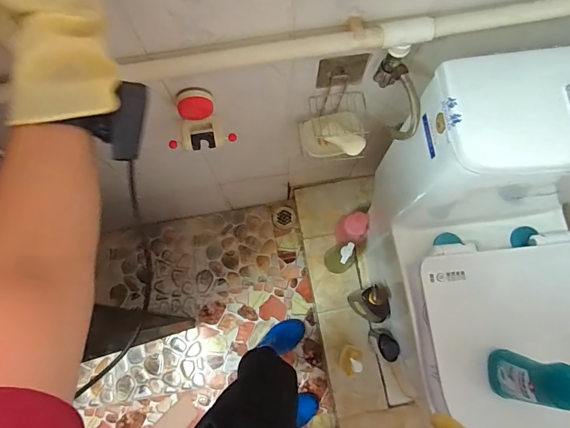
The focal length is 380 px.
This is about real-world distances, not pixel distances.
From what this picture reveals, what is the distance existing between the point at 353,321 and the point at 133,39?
98.6 centimetres

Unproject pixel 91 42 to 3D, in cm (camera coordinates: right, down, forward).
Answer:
(-15.8, -14.0, 30.8)

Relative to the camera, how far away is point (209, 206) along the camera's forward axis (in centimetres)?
125.0

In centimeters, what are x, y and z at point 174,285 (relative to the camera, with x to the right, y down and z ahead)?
(-38.3, 24.9, 130.6)

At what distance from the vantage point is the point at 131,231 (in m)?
1.276

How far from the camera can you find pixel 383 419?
3.628 feet

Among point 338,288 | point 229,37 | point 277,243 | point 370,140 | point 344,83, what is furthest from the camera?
point 277,243

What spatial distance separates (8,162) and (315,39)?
1.274ft

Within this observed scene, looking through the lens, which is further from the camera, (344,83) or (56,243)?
(344,83)

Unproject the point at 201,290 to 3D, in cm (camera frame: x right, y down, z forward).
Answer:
(-29.5, 26.9, 132.9)

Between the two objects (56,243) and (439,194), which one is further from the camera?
(439,194)

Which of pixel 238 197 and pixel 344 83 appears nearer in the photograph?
pixel 344 83

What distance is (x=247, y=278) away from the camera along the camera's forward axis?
52.29 inches

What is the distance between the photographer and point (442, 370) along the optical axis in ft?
2.776

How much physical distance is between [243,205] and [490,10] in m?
1.007

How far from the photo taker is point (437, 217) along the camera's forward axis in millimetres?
800

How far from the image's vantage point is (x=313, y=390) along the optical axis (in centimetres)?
125.1

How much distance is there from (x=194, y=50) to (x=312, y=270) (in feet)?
2.760

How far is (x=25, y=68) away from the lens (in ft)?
0.947

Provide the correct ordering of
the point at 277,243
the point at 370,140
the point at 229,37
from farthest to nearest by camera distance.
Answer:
the point at 277,243 > the point at 370,140 > the point at 229,37

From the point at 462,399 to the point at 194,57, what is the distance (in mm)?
855

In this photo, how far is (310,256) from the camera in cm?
122.2

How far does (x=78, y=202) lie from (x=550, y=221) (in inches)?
35.48
